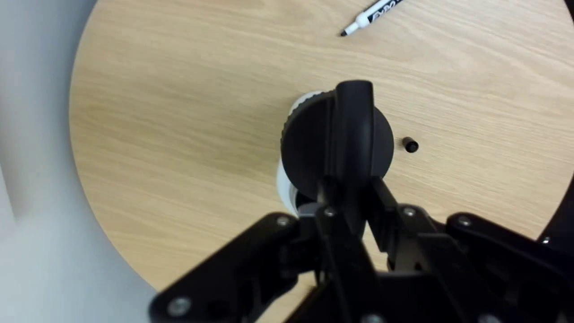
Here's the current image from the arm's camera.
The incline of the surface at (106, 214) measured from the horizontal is 0 deg.
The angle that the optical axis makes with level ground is 66 deg.
